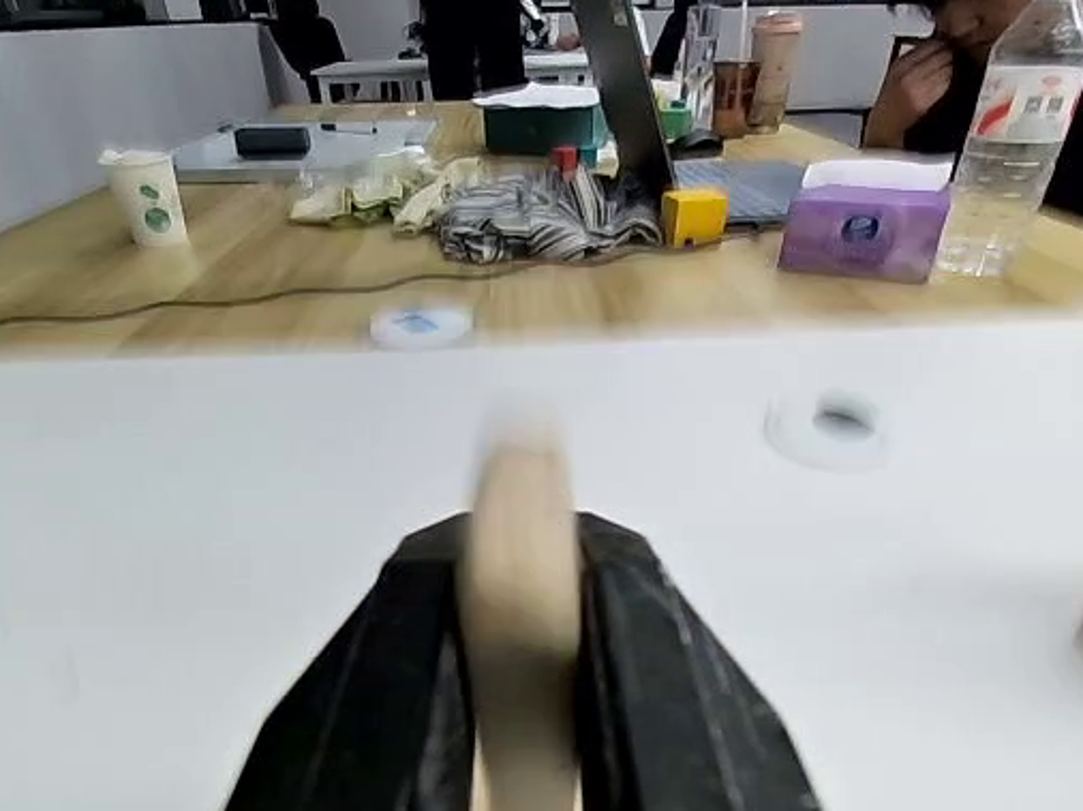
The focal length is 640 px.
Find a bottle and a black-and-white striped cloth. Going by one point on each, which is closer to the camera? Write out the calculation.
Bottle: at (1043, 52), depth ≈ 39.9 cm
Black-and-white striped cloth: at (548, 217), depth ≈ 53.1 cm
Comparison: 39.9 < 53.1
Answer: bottle
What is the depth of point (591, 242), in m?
0.511
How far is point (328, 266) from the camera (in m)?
0.498
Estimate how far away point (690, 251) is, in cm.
50.7
